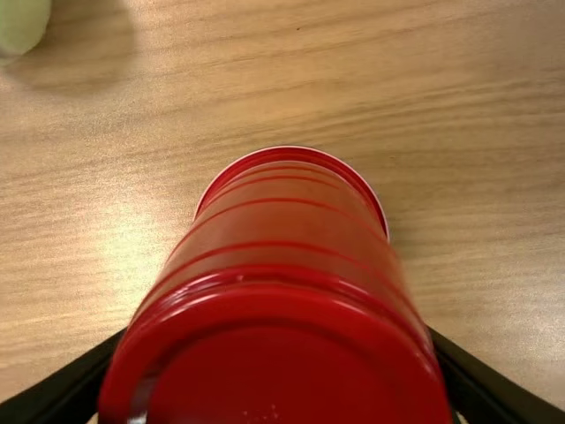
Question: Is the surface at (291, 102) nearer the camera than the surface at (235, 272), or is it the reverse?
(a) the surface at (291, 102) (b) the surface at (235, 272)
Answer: b

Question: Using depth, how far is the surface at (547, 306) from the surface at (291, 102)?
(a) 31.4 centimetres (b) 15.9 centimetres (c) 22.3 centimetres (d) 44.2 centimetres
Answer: b

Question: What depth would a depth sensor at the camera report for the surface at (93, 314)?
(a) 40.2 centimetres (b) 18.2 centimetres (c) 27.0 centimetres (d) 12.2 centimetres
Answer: b

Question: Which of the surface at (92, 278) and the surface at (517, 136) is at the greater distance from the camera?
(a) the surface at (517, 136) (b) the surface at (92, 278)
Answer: b

